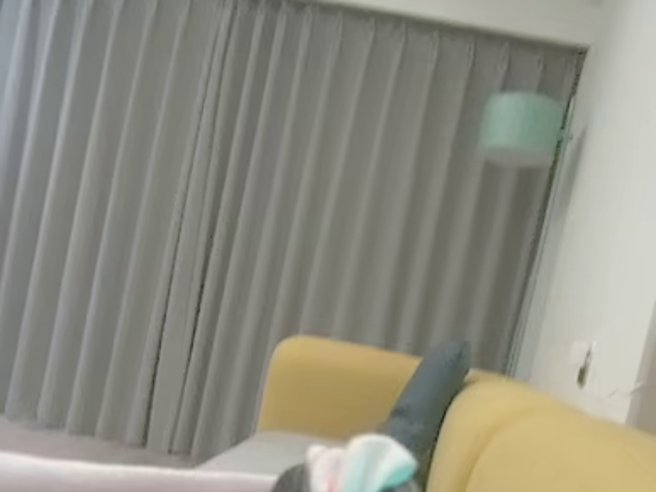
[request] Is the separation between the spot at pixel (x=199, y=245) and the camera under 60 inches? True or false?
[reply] false
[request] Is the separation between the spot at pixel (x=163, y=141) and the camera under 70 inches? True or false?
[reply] false
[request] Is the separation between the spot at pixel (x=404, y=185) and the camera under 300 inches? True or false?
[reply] true
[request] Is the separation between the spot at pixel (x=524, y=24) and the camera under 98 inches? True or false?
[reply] false
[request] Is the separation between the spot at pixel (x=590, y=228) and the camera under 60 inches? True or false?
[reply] false
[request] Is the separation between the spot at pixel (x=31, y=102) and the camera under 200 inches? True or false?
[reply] true
